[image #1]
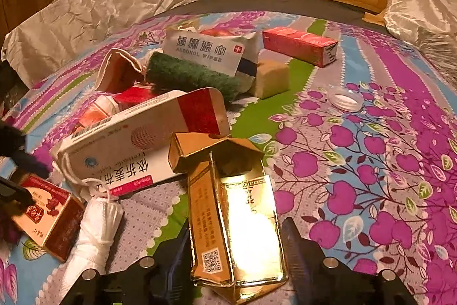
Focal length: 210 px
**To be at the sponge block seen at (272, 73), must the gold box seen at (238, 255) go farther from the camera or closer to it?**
farther

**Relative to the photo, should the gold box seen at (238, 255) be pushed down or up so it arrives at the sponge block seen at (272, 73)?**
up

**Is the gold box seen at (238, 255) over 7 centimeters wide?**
No

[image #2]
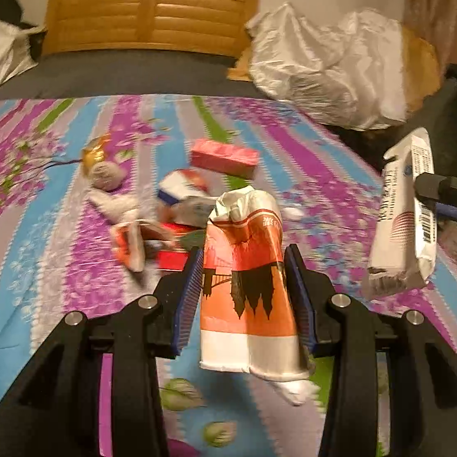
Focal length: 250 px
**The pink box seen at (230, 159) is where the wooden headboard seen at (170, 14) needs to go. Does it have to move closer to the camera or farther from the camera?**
closer

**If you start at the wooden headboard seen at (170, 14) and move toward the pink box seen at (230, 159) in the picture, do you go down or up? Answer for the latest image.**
down

